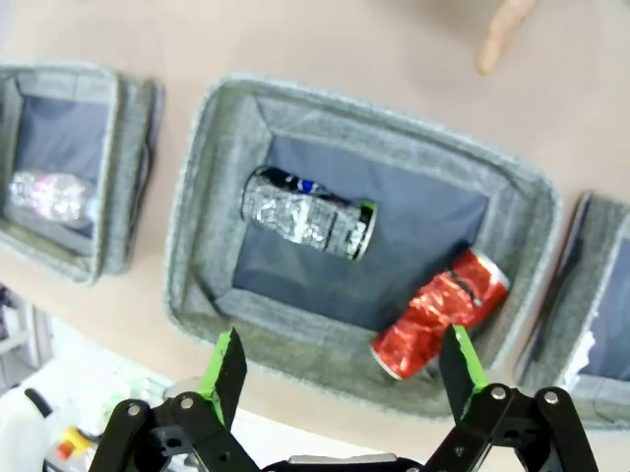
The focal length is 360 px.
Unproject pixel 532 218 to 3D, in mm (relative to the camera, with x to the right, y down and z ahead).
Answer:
(181, -21, 264)

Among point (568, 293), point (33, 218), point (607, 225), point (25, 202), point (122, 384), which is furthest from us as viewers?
point (122, 384)

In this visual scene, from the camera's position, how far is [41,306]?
42.3cm

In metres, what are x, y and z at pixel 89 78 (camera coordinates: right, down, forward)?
(-0.257, -0.189, 0.324)

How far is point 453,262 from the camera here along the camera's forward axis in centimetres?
31.8

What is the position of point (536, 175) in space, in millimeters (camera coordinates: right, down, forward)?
(162, -50, 226)

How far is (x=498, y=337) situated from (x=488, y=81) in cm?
22.9

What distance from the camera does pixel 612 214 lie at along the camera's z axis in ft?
0.743

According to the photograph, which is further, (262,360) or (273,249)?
(273,249)

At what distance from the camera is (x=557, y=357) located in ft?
0.855

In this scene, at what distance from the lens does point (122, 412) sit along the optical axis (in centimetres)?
9.6

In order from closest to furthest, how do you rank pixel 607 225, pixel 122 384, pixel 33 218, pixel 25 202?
pixel 607 225 → pixel 25 202 → pixel 33 218 → pixel 122 384

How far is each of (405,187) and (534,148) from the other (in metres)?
0.134

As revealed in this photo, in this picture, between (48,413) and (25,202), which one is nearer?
(25,202)

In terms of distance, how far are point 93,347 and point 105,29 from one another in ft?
1.772

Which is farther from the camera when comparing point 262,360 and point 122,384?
point 122,384

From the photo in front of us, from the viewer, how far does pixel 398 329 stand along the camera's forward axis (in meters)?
0.282

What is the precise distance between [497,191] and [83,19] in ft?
1.716

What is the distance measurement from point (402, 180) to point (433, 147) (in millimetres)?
41

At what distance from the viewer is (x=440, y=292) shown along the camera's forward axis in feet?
0.914

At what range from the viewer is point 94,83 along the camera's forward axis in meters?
0.324

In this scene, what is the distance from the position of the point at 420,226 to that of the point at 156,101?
291mm

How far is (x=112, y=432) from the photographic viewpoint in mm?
88
